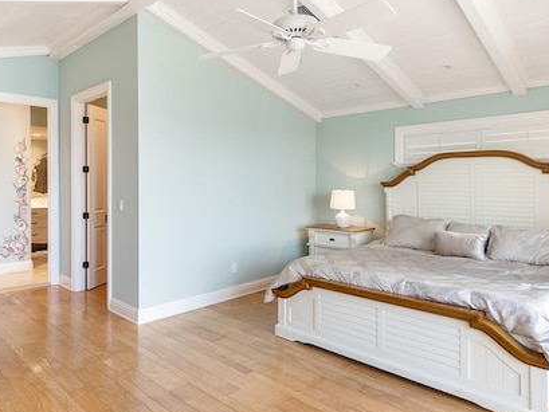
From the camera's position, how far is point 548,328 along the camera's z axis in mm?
2417

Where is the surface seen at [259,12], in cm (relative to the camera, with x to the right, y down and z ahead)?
(-15, -174, 391)

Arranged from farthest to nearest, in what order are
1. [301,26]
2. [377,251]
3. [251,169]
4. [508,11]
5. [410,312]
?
[251,169] > [377,251] > [508,11] > [410,312] > [301,26]

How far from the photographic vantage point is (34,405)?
2.39m

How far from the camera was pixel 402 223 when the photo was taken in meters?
4.80

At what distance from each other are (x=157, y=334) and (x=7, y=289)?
2724 millimetres

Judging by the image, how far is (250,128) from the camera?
5.16 m

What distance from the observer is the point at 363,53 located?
105 inches

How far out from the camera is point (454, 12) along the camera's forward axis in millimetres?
3622

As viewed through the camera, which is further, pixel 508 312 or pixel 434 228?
pixel 434 228

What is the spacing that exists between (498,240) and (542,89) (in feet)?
5.38

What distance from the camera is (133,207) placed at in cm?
404

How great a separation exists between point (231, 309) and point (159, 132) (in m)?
1.99

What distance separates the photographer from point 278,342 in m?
3.57

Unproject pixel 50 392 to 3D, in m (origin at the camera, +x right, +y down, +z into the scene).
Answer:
(-1.44, 1.20, 2.56)

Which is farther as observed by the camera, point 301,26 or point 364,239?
point 364,239

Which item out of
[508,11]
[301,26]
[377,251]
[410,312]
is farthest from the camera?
[377,251]

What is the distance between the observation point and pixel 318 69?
4879 mm

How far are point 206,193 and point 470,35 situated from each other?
2863mm

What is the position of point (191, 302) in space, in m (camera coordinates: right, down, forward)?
(-0.89, 1.03, 4.42)

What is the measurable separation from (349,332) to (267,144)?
2.84 metres

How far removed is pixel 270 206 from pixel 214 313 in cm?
168

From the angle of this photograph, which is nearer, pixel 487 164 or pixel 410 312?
pixel 410 312
